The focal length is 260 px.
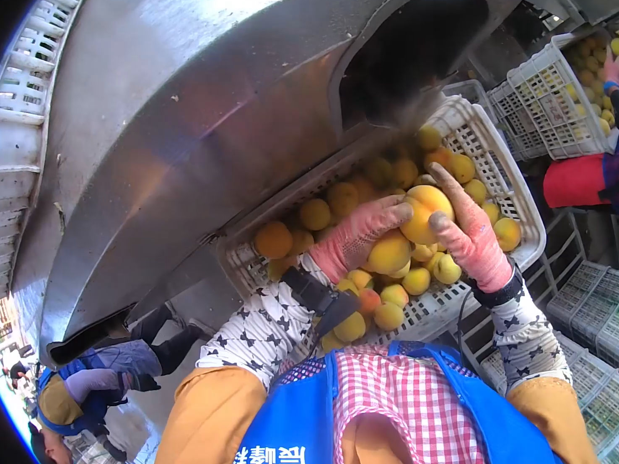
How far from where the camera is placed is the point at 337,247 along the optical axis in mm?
308

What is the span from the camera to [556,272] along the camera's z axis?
1124mm

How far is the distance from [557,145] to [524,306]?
27.35 inches

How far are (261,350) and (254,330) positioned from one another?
28mm

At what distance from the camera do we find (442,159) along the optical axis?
1.596 ft

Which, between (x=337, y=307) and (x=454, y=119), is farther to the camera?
(x=454, y=119)

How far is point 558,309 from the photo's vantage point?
1.027m

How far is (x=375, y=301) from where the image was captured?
50.7cm

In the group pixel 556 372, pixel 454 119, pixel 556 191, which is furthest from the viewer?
pixel 556 191

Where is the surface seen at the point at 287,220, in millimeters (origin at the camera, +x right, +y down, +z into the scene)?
(-45, -24, 528)

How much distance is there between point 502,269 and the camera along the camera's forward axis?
0.241 meters

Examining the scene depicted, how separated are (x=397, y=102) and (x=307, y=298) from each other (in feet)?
0.913

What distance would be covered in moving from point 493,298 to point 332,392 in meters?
0.226

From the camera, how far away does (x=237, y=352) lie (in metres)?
0.286

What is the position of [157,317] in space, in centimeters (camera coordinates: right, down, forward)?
(-98.9, 52.6, 136.6)

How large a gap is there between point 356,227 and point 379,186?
25.8cm

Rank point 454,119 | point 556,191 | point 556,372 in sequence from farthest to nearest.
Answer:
point 556,191 > point 454,119 > point 556,372

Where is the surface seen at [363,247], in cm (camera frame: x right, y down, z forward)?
(6.4, 1.9, 30.4)

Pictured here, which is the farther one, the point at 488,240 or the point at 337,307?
the point at 337,307

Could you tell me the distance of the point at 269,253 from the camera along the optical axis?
1.704 feet

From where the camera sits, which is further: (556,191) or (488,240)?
(556,191)

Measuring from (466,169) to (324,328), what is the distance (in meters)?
0.410

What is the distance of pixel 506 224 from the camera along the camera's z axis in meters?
0.399
